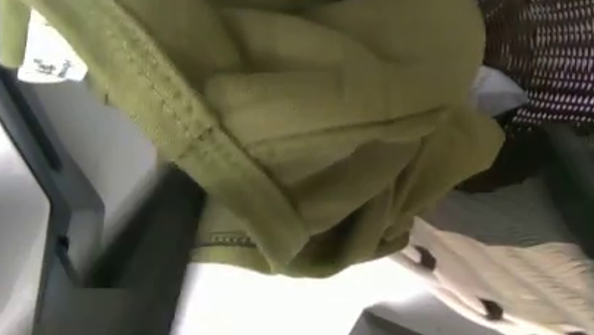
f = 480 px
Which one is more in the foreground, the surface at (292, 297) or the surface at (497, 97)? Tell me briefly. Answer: The surface at (497, 97), by the look of it.
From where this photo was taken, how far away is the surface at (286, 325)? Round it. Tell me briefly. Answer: Somewhere near 27 inches.
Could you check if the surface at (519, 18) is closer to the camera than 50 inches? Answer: Yes
